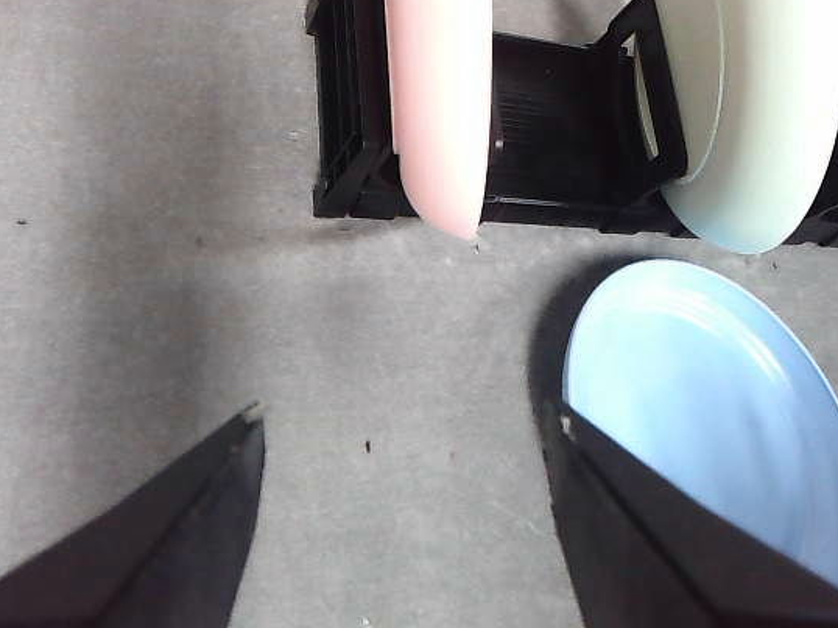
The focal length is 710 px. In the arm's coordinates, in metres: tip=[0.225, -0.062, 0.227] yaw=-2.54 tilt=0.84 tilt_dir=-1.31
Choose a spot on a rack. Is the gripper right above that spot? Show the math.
Rack: pixel (550, 131)
Where the gripper would land: (241, 515)
Gap right in the picture ≈ 0.159 m
Gap up in the picture ≈ 0.214 m
Picture right, in the arm's axes = (cos(yaw), sin(yaw)) = (cos(-2.54), sin(-2.54)) = (-0.824, -0.566)
Picture up, in the arm's axes = (-sin(yaw), cos(yaw)) = (0.566, -0.824)
Move = gap right · picture right + gap up · picture up = 0.159 · (-0.824, -0.566) + 0.214 · (0.566, -0.824) = (-0.010, -0.266) m
New position = tip + move = (0.225, -0.062) + (-0.010, -0.266) = (0.215, -0.328) m
Distance to move = √((-0.010)² + (-0.266)²) = 0.266 m
Lined up (within 0.02 m)? 0.266 ≥ 0.02, so no
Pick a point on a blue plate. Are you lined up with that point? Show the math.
Blue plate: pixel (704, 396)
Where the gripper would land: (241, 515)
Gap right in the picture ≈ 0.255 m
Gap up in the picture ≈ 0.068 m
Picture right, in the arm's axes = (cos(yaw), sin(yaw)) = (cos(-2.54), sin(-2.54)) = (-0.824, -0.566)
Picture up, in the arm's axes = (-sin(yaw), cos(yaw)) = (0.566, -0.824)
Move = gap right · picture right + gap up · picture up = 0.255 · (-0.824, -0.566) + 0.068 · (0.566, -0.824) = (-0.172, -0.200) m
New position = tip + move = (0.225, -0.062) + (-0.172, -0.200) = (0.053, -0.262) m
Distance to move = √((-0.172)² + (-0.200)²) = 0.264 m
Lined up (within 0.02 m)? 0.264 ≥ 0.02, so no
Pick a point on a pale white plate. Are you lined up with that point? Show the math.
Pale white plate: pixel (753, 52)
Where the gripper would land: (241, 515)
Gap right in the picture ≈ 0.156 m
Gap up in the picture ≈ 0.157 m
Picture right, in the arm's axes = (cos(yaw), sin(yaw)) = (cos(-2.54), sin(-2.54)) = (-0.824, -0.566)
Picture up, in the arm's axes = (-sin(yaw), cos(yaw)) = (0.566, -0.824)
Move = gap right · picture right + gap up · picture up = 0.156 · (-0.824, -0.566) + 0.157 · (0.566, -0.824) = (-0.040, -0.218) m
New position = tip + move = (0.225, -0.062) + (-0.040, -0.218) = (0.185, -0.280) m
Distance to move = √((-0.040)² + (-0.218)²) = 0.222 m
Lined up (within 0.02 m)? 0.222 ≥ 0.02, so no
